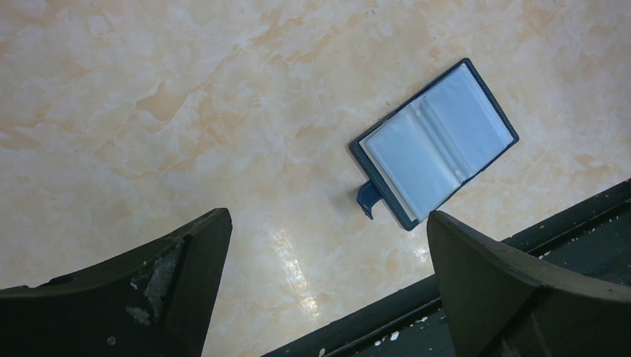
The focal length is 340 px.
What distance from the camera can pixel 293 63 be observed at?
12.36 inches

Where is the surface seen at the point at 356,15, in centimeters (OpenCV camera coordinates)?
(3.9, -15.5, 32.3)

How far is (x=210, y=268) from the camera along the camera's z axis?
5.06 inches

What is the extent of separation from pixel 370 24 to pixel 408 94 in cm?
7.6

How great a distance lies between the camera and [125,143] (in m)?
0.292

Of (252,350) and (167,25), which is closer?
(167,25)

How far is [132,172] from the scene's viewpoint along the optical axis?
0.294 m

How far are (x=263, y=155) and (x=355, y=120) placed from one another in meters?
0.092

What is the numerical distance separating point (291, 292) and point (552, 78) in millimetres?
356

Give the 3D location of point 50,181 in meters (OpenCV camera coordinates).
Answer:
(-0.215, 0.002, 0.283)

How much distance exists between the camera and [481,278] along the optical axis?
3.74 inches

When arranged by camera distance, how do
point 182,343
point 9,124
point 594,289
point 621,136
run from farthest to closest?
point 621,136
point 9,124
point 182,343
point 594,289

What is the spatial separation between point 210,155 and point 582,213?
1.339 ft

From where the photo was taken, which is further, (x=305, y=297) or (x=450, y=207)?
(x=450, y=207)

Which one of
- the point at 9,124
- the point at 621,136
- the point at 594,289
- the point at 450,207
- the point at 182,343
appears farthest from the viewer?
the point at 621,136

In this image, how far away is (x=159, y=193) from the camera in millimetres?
298

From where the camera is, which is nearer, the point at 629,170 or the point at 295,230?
the point at 295,230

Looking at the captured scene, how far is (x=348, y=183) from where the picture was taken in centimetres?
32.6

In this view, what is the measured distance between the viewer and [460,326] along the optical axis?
0.111 metres

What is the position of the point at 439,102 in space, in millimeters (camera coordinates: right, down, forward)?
(121, -74, 330)

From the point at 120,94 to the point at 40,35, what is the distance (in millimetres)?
73

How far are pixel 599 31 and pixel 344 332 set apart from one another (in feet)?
1.420

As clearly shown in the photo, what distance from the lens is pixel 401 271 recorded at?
33.9cm
